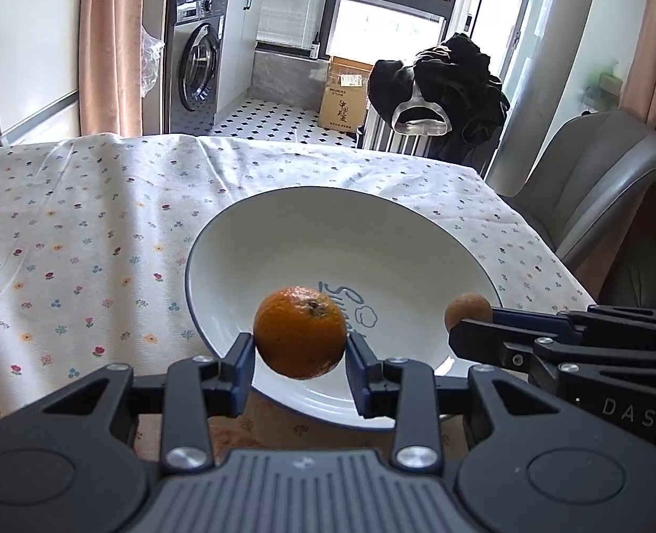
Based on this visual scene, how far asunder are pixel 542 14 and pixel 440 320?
4.408ft

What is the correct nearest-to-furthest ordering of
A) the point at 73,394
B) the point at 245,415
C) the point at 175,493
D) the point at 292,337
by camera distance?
1. the point at 175,493
2. the point at 73,394
3. the point at 292,337
4. the point at 245,415

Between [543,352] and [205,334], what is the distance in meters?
0.155

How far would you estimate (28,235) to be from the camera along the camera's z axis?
0.834 feet

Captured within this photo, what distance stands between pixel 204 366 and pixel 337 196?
234mm

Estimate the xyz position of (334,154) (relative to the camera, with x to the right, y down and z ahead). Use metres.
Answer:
(0.009, -0.135, 0.465)

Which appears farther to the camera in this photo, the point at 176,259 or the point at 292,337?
the point at 176,259

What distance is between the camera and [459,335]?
17.4cm

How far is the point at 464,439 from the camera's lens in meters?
0.211

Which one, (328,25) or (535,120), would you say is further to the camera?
(328,25)

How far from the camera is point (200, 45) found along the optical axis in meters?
1.540

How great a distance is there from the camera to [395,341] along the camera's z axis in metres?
0.257

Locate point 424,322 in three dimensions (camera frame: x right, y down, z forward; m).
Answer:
(0.069, 0.040, 0.274)

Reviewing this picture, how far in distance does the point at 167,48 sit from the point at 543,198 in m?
1.498

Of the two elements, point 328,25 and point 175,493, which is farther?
point 328,25

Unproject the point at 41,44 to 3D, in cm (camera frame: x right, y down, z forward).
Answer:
(-70.0, -54.5, 65.8)

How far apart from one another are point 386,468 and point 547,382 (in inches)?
3.72

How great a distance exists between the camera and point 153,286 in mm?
247

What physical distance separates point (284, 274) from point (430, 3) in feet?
8.780

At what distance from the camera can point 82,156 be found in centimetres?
35.8

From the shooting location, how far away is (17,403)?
15.2cm

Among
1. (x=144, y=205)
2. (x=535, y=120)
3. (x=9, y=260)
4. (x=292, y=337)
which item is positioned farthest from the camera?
(x=535, y=120)

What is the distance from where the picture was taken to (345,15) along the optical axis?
2331 millimetres
